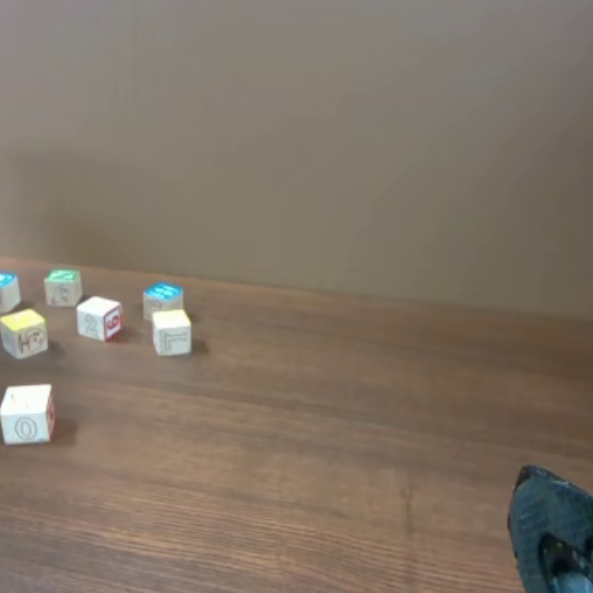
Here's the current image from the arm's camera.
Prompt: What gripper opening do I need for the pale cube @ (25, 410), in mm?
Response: 34 millimeters

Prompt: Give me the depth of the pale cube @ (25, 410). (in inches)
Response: 14.1 inches

